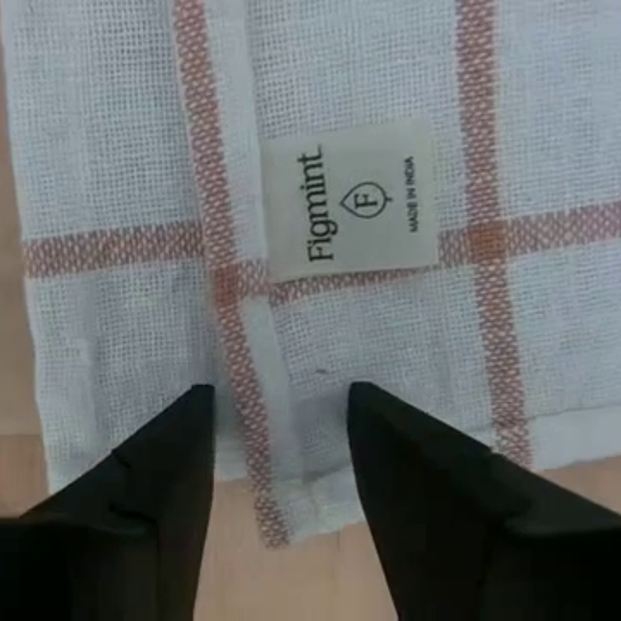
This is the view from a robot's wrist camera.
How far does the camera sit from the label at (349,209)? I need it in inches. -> Looks like 4.2 inches.
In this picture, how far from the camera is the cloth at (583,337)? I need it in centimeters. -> The cloth at (583,337) sits about 11.2 centimeters away.
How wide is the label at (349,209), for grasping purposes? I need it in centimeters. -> Best guess: 3.2 centimeters.
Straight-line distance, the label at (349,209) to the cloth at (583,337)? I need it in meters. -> My estimate is 0.055 meters.
